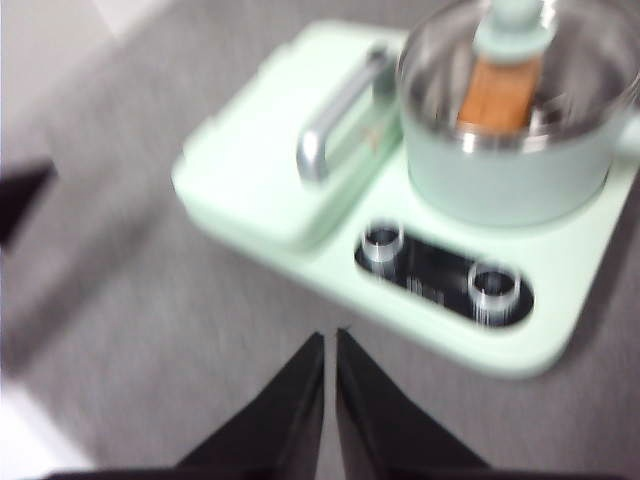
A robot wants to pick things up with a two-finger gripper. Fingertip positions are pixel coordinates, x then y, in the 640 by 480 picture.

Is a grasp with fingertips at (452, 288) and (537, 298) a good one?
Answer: Yes

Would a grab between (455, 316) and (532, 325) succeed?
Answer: No

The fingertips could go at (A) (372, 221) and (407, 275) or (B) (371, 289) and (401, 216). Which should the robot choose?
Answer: A

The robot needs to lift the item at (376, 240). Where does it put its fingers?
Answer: [[351, 231], [422, 264]]

